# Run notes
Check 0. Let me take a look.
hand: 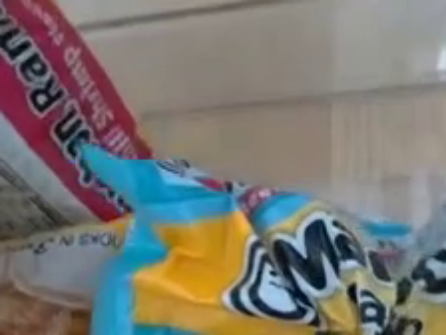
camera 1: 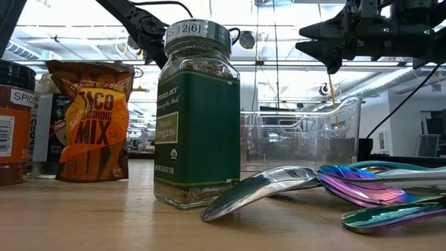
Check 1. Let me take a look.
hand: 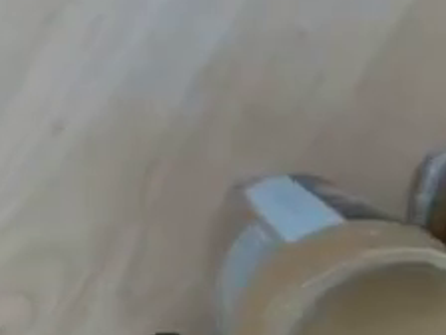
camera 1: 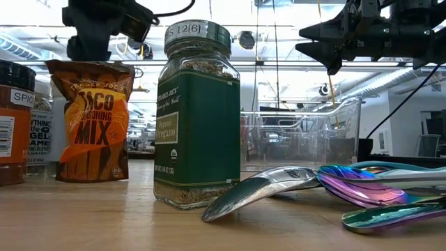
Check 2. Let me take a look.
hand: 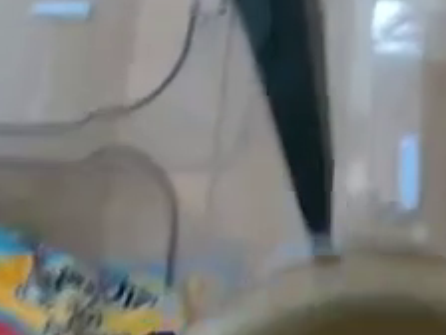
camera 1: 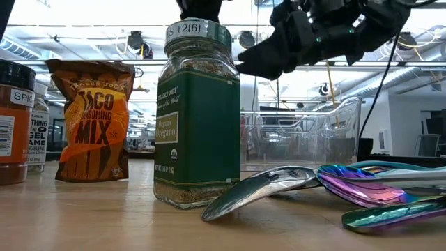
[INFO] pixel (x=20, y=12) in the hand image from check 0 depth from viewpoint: 14 cm
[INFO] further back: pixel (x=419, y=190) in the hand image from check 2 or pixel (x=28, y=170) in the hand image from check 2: Pixel (x=28, y=170) in the hand image from check 2
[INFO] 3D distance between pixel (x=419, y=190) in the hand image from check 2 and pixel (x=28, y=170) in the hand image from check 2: 22 cm
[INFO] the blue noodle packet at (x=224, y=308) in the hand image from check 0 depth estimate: 11 cm
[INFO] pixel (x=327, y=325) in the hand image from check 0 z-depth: 11 cm
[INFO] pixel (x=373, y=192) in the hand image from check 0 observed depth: 20 cm
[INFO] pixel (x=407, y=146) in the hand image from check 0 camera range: 20 cm
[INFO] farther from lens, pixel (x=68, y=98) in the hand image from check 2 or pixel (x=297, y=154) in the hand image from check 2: Pixel (x=68, y=98) in the hand image from check 2
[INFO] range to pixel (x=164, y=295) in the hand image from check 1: 22 cm
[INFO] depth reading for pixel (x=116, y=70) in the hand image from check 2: 38 cm
